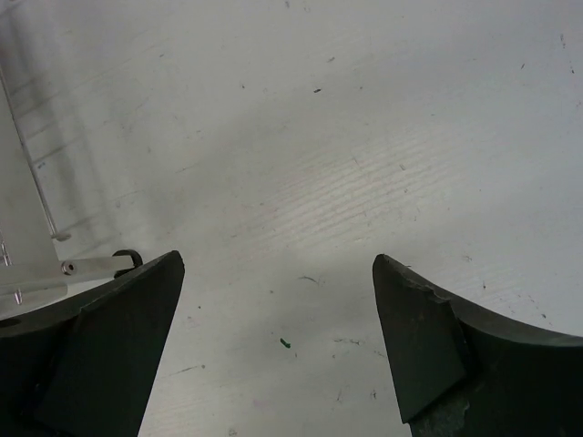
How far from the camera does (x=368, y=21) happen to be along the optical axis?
22.6 centimetres

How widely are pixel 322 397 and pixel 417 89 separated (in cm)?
20.3

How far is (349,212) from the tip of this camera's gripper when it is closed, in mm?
91

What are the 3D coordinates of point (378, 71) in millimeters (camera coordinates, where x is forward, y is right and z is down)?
(224, 55, -96)

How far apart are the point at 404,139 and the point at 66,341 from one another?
0.663 ft

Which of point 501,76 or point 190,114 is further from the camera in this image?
point 190,114

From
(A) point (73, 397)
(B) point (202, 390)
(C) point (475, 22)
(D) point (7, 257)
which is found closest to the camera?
(A) point (73, 397)

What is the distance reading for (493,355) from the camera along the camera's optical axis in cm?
6.3

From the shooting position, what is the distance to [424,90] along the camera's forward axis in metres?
0.217

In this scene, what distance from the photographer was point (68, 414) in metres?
0.076

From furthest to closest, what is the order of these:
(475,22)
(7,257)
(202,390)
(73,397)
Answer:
1. (202,390)
2. (475,22)
3. (7,257)
4. (73,397)

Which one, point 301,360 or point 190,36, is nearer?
point 301,360

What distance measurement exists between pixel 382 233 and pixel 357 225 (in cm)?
1.6

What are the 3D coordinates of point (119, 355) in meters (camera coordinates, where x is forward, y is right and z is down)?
(0.097, -0.047, 0.036)

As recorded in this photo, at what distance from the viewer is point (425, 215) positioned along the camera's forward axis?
216 mm

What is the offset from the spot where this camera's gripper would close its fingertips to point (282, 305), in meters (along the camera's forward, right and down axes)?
(0.085, 0.000, 0.037)

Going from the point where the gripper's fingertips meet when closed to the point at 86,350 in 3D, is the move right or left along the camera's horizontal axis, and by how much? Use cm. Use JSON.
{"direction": "left", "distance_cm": 4.1}

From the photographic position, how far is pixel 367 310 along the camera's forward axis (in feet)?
0.730

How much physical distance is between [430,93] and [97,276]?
9.35 inches

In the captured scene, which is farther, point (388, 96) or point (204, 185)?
point (204, 185)

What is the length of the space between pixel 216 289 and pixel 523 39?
0.802ft

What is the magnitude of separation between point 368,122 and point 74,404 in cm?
20.4

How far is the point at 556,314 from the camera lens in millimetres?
199

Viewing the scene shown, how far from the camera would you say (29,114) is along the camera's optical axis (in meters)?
0.282

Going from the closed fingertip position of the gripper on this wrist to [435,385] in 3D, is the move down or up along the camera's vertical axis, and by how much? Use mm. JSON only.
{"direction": "down", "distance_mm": 23}

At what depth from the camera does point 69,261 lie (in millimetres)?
198

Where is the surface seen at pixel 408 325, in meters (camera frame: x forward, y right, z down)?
(0.107, 0.035, 0.031)
